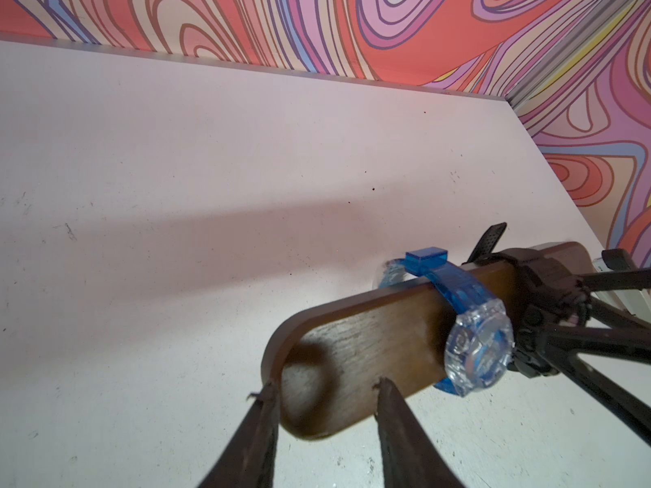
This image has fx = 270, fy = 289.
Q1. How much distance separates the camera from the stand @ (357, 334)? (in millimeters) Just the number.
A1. 117

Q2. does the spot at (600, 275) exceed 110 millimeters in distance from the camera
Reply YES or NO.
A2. YES.

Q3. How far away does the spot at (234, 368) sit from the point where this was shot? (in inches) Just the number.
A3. 9.2

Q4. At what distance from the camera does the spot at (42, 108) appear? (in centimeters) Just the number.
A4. 26.3

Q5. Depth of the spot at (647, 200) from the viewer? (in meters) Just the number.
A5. 0.520

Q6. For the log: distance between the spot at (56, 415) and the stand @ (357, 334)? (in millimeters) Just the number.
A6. 220

